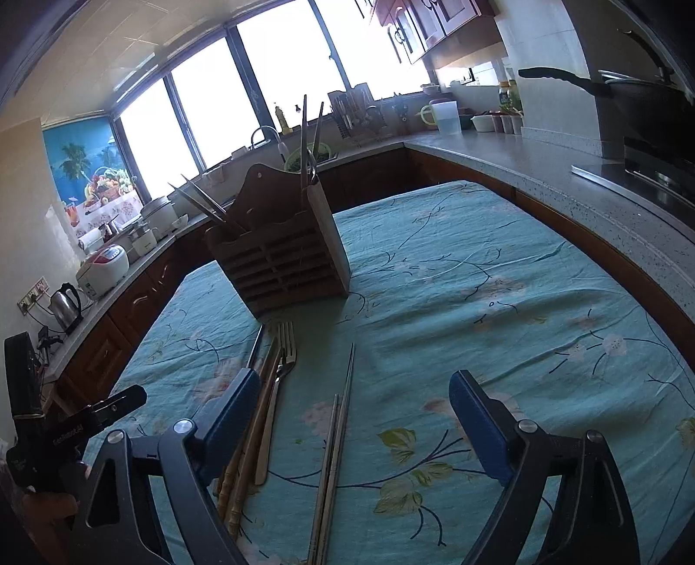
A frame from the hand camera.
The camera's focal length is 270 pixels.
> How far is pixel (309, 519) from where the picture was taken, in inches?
5.2 inches
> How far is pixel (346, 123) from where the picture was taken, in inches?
54.1 inches
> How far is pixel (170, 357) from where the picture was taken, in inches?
13.8 inches
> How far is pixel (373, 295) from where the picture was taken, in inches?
12.2 inches
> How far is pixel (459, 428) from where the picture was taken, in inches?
6.2 inches
